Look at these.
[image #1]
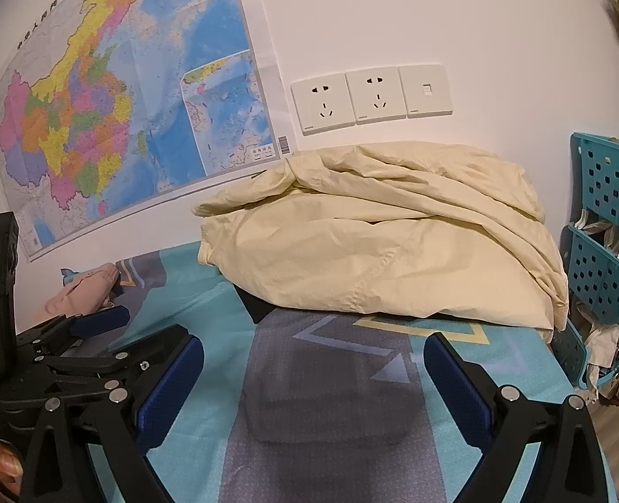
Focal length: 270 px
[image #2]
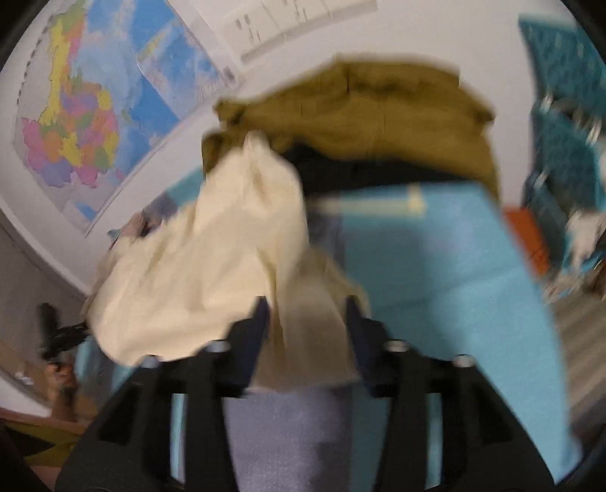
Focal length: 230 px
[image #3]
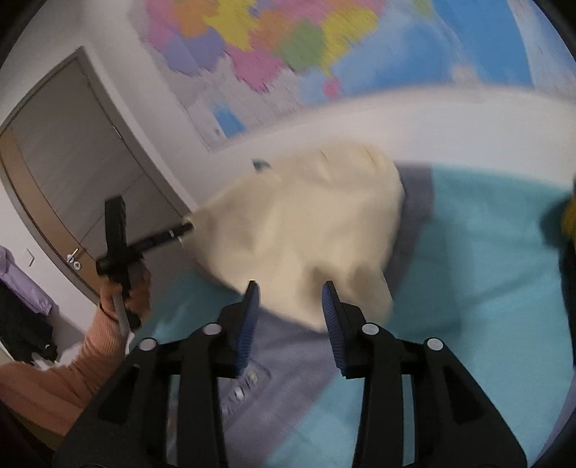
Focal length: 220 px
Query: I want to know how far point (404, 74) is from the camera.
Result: 176 millimetres
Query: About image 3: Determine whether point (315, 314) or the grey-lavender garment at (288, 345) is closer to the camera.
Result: point (315, 314)
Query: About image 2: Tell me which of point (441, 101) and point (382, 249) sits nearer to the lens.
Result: point (382, 249)
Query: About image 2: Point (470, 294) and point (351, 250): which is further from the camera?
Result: point (351, 250)
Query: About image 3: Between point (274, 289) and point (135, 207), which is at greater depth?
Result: point (135, 207)
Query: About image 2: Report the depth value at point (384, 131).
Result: 202 millimetres
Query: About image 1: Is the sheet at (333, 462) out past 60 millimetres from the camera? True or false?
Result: true
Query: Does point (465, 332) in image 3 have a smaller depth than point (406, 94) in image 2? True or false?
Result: true
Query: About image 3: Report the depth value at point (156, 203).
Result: 1275 millimetres
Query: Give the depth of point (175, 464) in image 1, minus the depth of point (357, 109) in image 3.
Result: -118 millimetres
